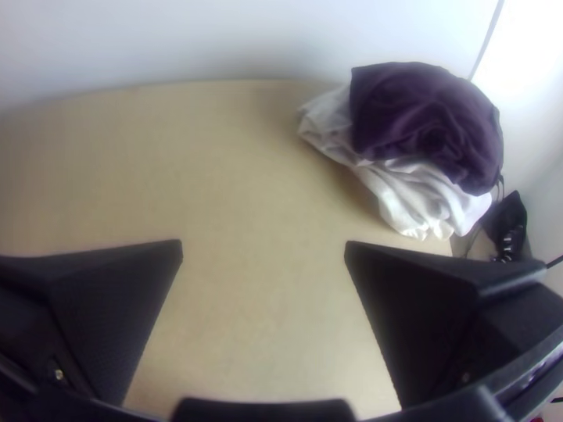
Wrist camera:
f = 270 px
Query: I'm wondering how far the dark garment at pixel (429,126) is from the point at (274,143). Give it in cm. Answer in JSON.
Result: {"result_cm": 25.3}
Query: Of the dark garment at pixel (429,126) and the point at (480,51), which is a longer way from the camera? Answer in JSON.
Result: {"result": "point at (480,51)"}
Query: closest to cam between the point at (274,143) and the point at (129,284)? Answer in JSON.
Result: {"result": "point at (129,284)"}
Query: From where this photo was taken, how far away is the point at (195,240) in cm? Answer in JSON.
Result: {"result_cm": 36.1}
